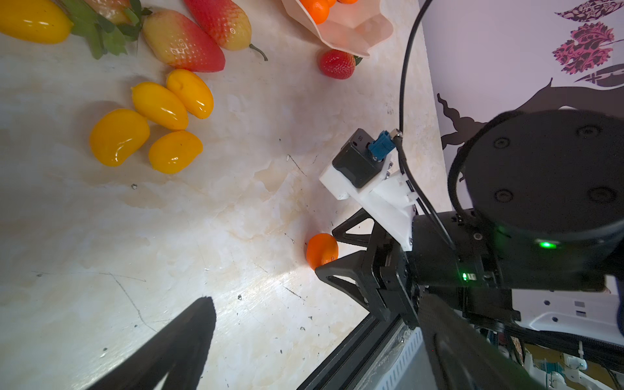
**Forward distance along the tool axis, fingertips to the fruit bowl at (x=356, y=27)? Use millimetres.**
315 mm

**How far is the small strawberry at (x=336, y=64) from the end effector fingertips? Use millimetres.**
288 mm

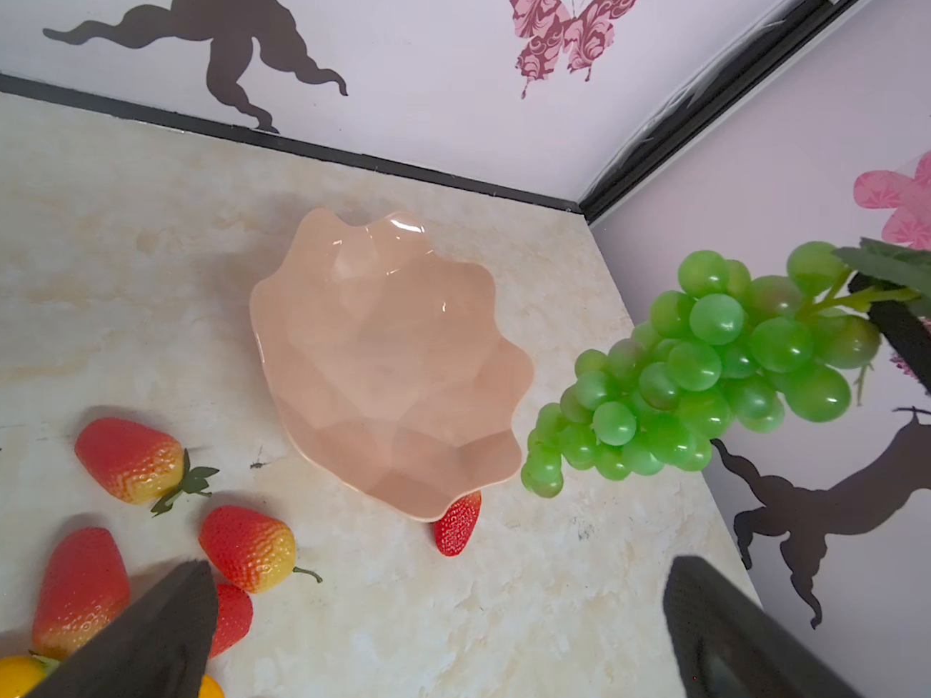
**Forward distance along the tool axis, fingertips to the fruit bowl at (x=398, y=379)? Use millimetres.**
307 mm

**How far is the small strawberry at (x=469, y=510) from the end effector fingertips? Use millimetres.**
306 mm

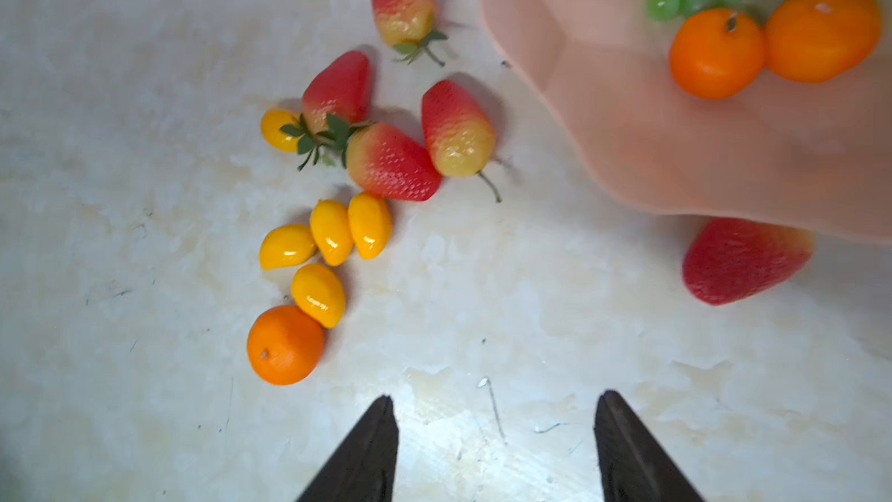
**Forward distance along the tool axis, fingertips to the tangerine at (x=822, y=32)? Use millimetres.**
124 mm

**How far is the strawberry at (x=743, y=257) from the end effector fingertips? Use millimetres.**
142 mm

